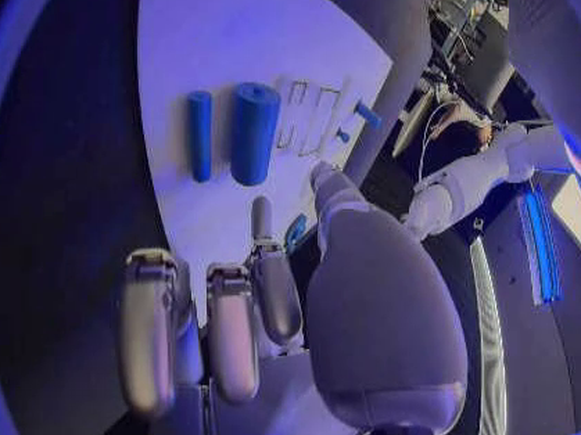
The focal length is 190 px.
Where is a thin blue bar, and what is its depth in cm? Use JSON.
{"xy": [198, 136], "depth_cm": 9.5}
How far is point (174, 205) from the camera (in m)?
0.124
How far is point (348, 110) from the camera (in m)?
0.255
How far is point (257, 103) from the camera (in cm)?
10.1
